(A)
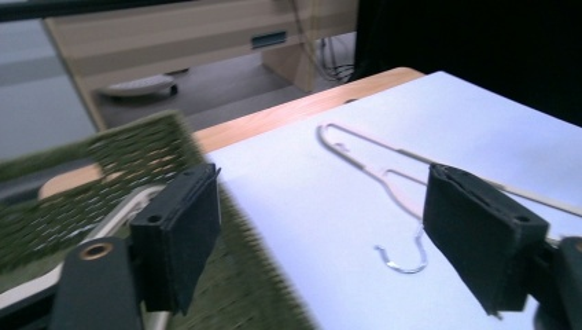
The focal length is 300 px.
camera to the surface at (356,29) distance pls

59.1 inches

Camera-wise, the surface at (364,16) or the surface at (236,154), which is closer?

The surface at (236,154)

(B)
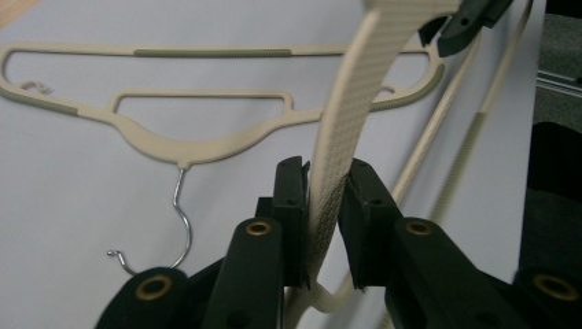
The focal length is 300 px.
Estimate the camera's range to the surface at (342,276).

7.2 inches

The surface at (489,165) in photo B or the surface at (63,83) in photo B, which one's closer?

The surface at (489,165) in photo B

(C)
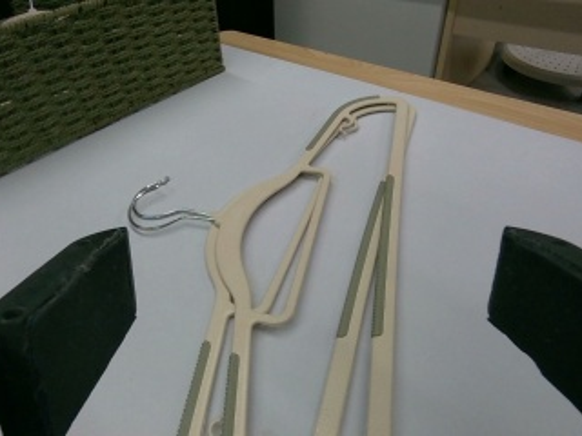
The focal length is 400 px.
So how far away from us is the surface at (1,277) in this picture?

10.9 inches

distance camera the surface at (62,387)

2.5 inches

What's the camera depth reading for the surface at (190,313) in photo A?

10.7 inches

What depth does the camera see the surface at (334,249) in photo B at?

7.5 inches

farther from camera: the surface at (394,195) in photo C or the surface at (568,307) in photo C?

The surface at (394,195) in photo C

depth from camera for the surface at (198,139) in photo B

9.2 inches

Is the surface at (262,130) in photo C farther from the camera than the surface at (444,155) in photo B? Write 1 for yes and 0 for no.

1

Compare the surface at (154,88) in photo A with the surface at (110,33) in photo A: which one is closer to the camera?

The surface at (110,33) in photo A

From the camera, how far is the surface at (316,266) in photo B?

3.4 inches

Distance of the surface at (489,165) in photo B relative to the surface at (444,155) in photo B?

1.3 inches

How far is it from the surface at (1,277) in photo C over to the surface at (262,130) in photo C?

10.2 inches

